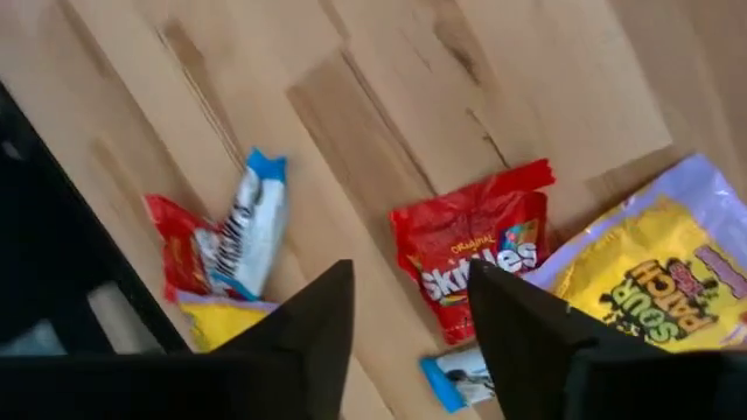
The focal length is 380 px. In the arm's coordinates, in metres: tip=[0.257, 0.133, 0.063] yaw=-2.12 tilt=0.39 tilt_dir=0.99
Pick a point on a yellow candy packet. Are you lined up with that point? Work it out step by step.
Yellow candy packet: pixel (649, 272)
Spot straight below the gripper: (464, 202)
Offset right in the picture ≈ 0.076 m
Offset up in the picture ≈ -0.020 m
Picture right, in the arm's axes = (cos(yaw), sin(yaw)) = (cos(-2.12), sin(-2.12)) = (-0.522, -0.853)
Picture up, in the arm's axes = (-sin(yaw), cos(yaw)) = (0.853, -0.522)
Move = offset right · picture right + offset up · picture up = 0.076 · (-0.522, -0.853) + (-0.020) · (0.853, -0.522) = (-0.057, -0.054) m
New position = tip + move = (0.257, 0.133) + (-0.057, -0.054) = (0.200, 0.079) m
Distance to move = √((-0.057)² + (-0.054)²) = 0.079 m
Lined up (within 0.02 m)? 0.079 ≥ 0.02, so no
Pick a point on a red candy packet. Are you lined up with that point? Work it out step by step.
Red candy packet: pixel (481, 222)
Spot straight below the gripper: (464, 202)
Offset right in the picture ≈ 0.008 m
Offset up in the picture ≈ -0.008 m
Picture right, in the arm's axes = (cos(yaw), sin(yaw)) = (cos(-2.12), sin(-2.12)) = (-0.522, -0.853)
Picture up, in the arm's axes = (-sin(yaw), cos(yaw)) = (0.853, -0.522)
Move = offset right · picture right + offset up · picture up = 0.008 · (-0.522, -0.853) + (-0.008) · (0.853, -0.522) = (-0.011, -0.003) m
New position = tip + move = (0.257, 0.133) + (-0.011, -0.003) = (0.246, 0.130) m
Distance to move = √((-0.011)² + (-0.003)²) = 0.011 m
Lined up (within 0.02 m)? 0.011 < 0.02, so yes
